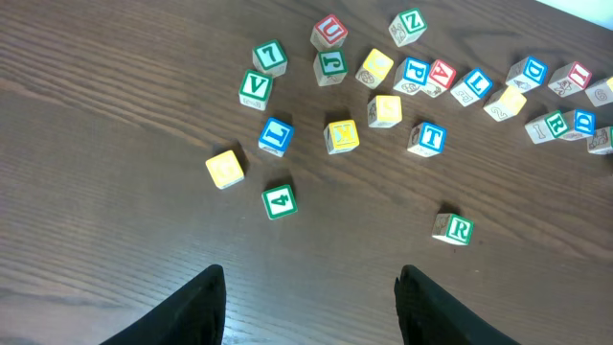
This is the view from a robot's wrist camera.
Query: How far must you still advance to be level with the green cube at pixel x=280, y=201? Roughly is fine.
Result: 21cm.
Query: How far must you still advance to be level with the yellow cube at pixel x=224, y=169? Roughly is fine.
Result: 22cm.
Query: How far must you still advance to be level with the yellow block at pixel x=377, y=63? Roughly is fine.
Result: 31cm.
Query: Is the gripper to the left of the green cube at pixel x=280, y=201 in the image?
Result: No.
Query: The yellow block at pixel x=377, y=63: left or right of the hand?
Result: Right.
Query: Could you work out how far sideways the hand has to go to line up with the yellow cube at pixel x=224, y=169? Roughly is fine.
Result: 9cm left.
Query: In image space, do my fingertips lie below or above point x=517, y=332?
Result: Above.
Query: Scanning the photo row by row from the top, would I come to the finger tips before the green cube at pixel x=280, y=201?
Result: No.
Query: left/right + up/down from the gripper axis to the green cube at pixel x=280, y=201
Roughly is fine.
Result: 3cm left, 10cm down.
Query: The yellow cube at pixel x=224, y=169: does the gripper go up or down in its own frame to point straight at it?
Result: Down.
